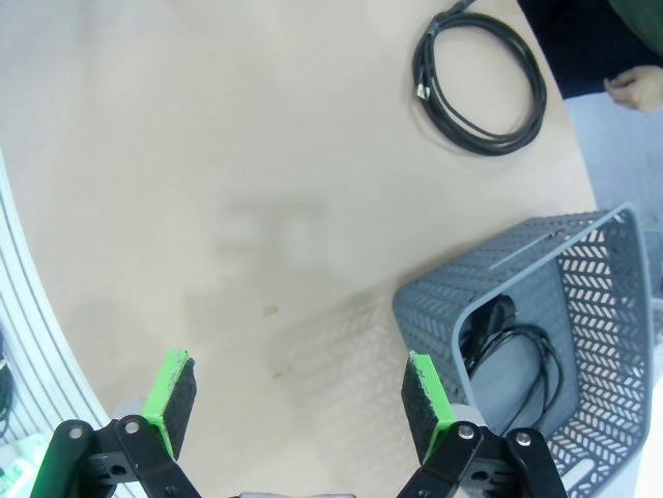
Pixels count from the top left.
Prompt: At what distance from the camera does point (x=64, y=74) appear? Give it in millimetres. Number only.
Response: 259

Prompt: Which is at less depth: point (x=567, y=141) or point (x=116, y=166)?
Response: point (x=116, y=166)

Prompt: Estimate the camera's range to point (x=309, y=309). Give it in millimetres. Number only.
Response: 323

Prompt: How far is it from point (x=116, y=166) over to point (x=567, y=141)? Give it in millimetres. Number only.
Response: 478

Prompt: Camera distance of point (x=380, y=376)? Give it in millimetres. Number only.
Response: 342

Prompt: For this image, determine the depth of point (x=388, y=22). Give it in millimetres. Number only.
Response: 319

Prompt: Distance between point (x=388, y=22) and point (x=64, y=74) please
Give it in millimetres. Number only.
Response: 318

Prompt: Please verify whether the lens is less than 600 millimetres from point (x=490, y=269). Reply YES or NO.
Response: YES

